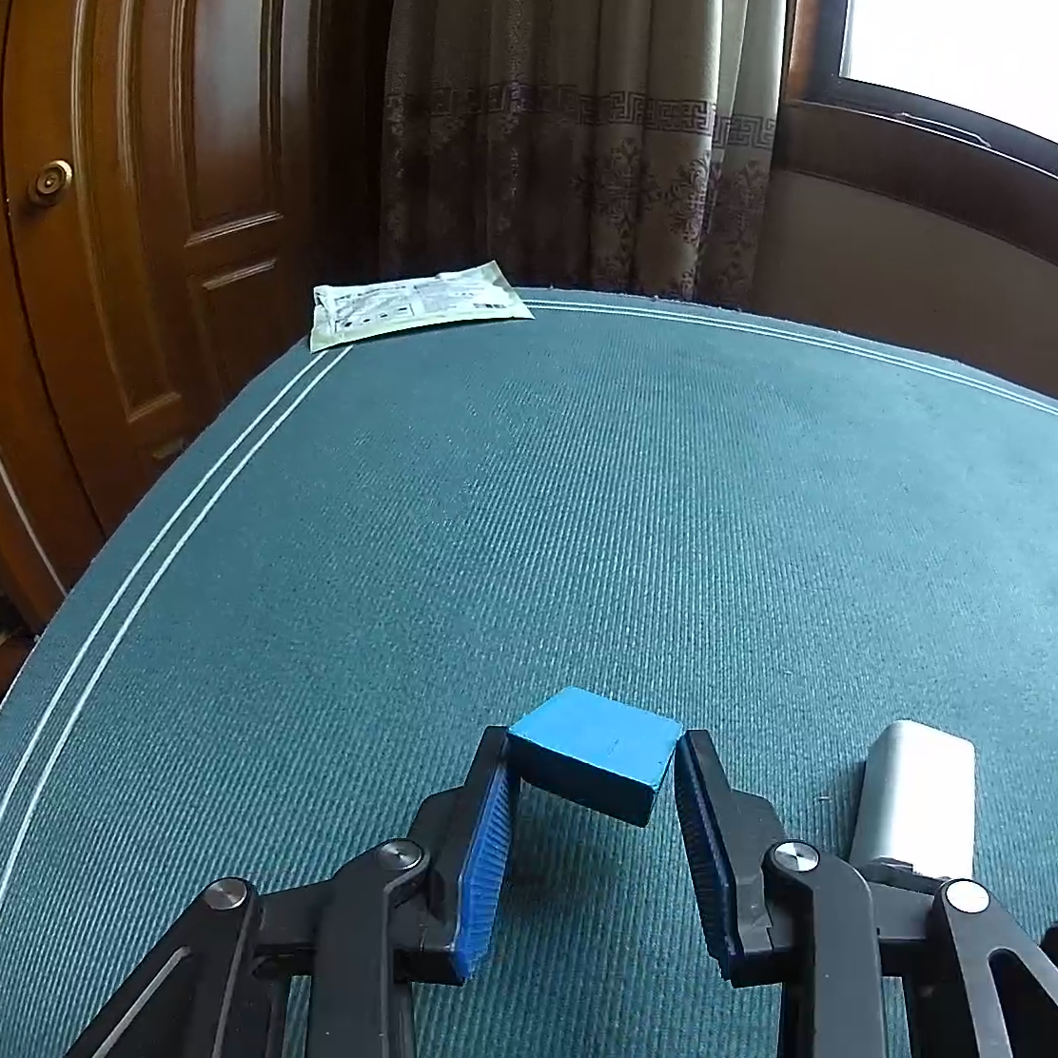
> If the frame were rotated by one half-turn, where would the blue block at pixel (594, 752) sit relative to the paper slip, right or left?
Left
> When adding a border on one side to centre the paper slip, which side gets the border, right or left?
Left
> If the true camera distance of the blue block at pixel (594, 752) were mistakenly recorded as the distance of the paper slip, would the recorded value for the paper slip be too high or too low?
Too low
> With y measured upward from the image's bottom edge, which of the paper slip or the blue block at pixel (594, 752) comes first when sorting by y ascending?
The blue block
